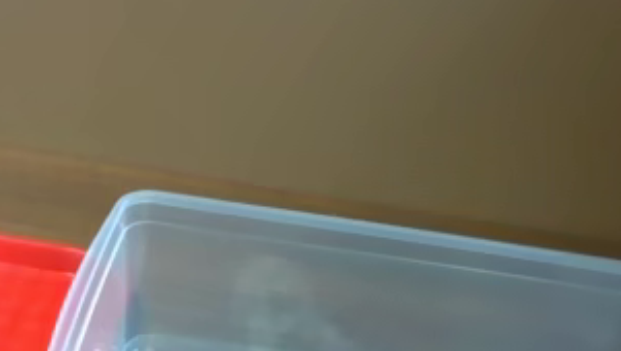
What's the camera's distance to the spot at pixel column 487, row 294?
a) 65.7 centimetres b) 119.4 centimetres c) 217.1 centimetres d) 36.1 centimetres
d)
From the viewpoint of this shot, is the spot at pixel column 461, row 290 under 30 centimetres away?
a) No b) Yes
a)
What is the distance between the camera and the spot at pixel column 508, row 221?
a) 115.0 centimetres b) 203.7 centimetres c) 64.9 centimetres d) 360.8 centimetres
c)
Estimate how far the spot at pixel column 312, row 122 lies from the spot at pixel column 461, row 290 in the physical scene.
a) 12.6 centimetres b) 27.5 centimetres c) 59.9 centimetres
b)
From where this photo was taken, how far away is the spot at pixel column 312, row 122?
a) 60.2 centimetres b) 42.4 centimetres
a)
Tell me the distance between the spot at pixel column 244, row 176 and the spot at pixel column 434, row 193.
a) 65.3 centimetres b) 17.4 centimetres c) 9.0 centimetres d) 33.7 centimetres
b)
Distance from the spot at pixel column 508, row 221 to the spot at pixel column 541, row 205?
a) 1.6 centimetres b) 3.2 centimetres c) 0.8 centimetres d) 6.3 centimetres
b)
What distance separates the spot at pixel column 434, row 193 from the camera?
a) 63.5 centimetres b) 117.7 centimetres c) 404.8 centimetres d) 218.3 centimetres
a)
